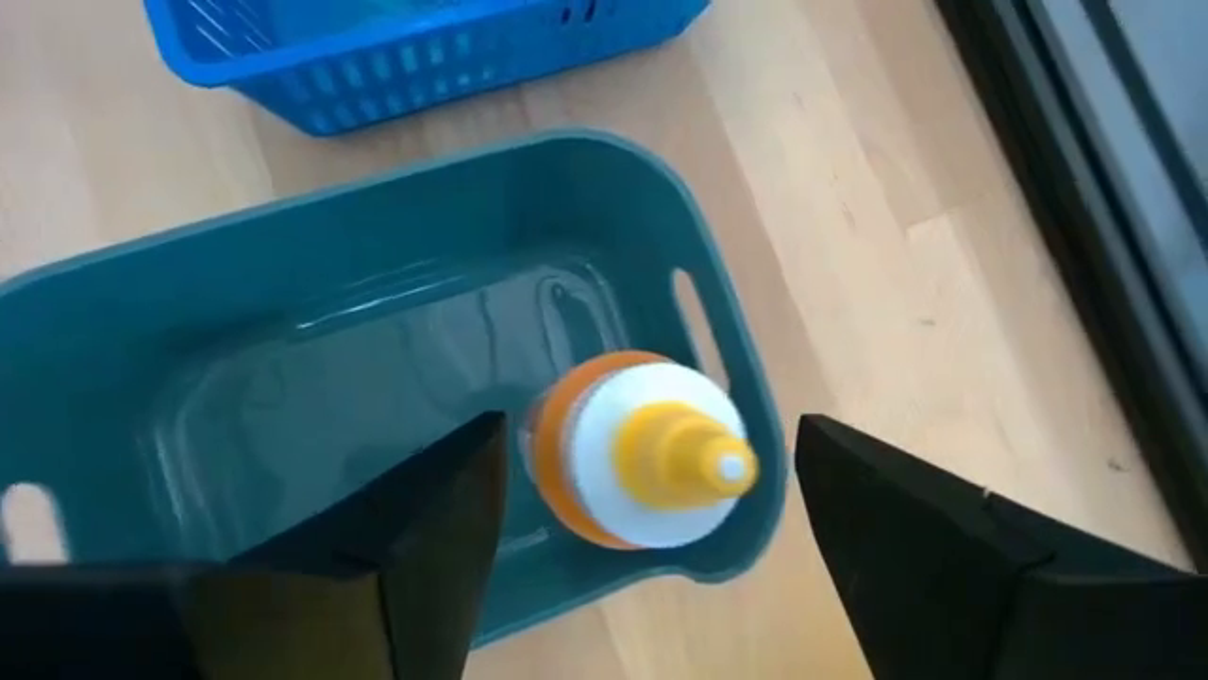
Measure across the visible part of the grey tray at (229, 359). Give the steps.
Real size ≈ 15.4 cm
Edge pixels: (55, 506), (747, 332)
Size in the image = sqrt((747 - 55)^2 + (506 - 332)^2) = 714 px
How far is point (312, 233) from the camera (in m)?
0.134
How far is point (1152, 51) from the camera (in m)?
0.224
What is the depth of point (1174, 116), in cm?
21.9
